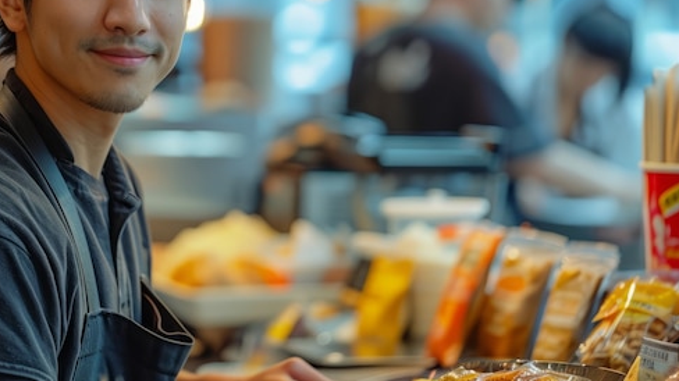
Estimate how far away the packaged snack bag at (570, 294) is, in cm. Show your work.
Opposite edges: (596, 242), (553, 361)
Real size ≈ 22.8 cm
Size in the image = sqrt((596 - 553)^2 + (361 - 242)^2) = 127 px
Focal length ≈ 1180 px
Distance from the camera = focal length * real size / size in the image = 1180 * 22.8 / 127 = 211.8 cm
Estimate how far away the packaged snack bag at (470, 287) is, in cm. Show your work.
Opposite edges: (489, 225), (439, 365)
Real size ≈ 31.3 cm
Size in the image = sqrt((489 - 439)^2 + (365 - 225)^2) = 149 px
Distance from the camera = focal length * real size / size in the image = 1180 * 31.3 / 149 = 247.9 cm
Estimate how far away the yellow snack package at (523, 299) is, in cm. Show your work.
Opposite edges: (537, 230), (492, 357)
Real size ≈ 27.0 cm
Size in the image = sqrt((537 - 492)^2 + (357 - 230)^2) = 135 px
Distance from the camera = focal length * real size / size in the image = 1180 * 27.0 / 135 = 236.0 cm
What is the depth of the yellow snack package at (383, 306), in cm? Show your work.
Opposite edges: (389, 256), (375, 356)
Real size ≈ 25.6 cm
Size in the image = sqrt((389 - 375)^2 + (356 - 256)^2) = 101 px
Distance from the camera = focal length * real size / size in the image = 1180 * 25.6 / 101 = 299.1 cm
